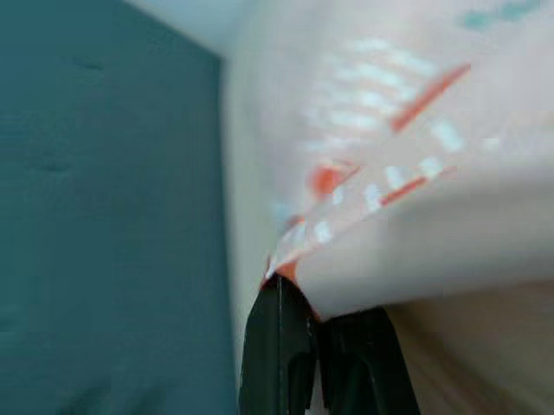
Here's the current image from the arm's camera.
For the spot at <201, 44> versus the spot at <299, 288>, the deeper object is the spot at <201, 44>.
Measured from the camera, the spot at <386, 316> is 2.7 inches away.
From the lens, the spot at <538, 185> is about 2.4 inches away.
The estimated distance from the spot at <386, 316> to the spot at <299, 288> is 0.7 inches.
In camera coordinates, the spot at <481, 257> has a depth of 2.8 inches.
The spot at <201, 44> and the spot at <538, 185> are 36.5 inches apart.
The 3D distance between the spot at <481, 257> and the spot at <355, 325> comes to 1.2 inches.
